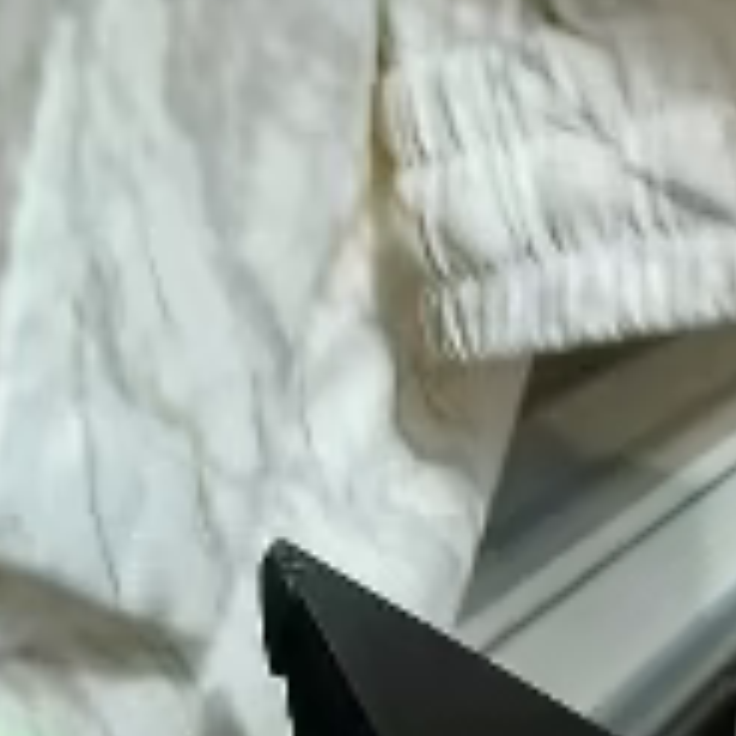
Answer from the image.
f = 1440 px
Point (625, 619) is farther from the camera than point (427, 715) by 11.9 inches.
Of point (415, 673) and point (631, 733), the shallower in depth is point (415, 673).
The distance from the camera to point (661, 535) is 17.0 inches.
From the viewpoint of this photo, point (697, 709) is 17.1 inches away.
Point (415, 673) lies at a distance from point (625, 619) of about 12.0 inches.
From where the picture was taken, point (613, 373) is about 15.7 inches away.
